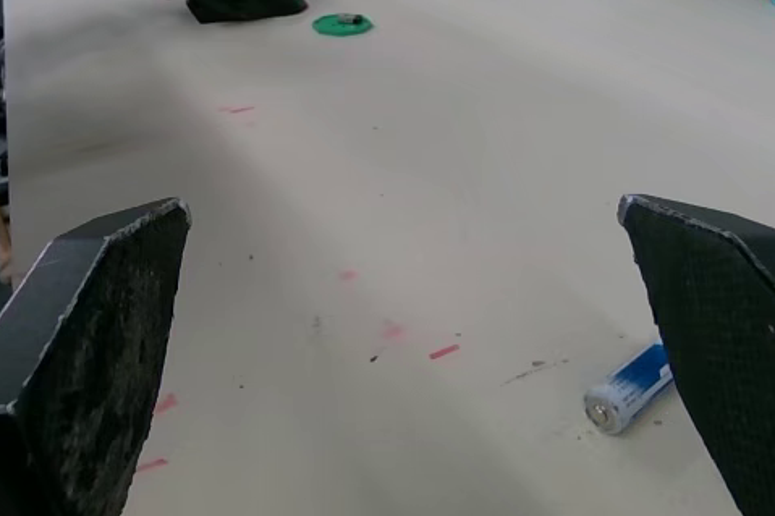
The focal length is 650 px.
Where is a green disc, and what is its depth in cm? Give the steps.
Position in the image: (335, 23)
Endpoints: (314, 27), (371, 22)
Size in pixels = √((371 - 314)² + (27 - 22)²) = 57 px
Actual size ≈ 5.0 cm
Depth = focal length · actual size / size in pixels = 650 · 5.0 / 57 = 57.0 cm
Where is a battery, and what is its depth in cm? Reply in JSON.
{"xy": [641, 379], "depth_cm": 19.2}
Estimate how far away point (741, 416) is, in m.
0.073
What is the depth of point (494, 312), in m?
0.241
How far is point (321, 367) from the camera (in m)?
0.219
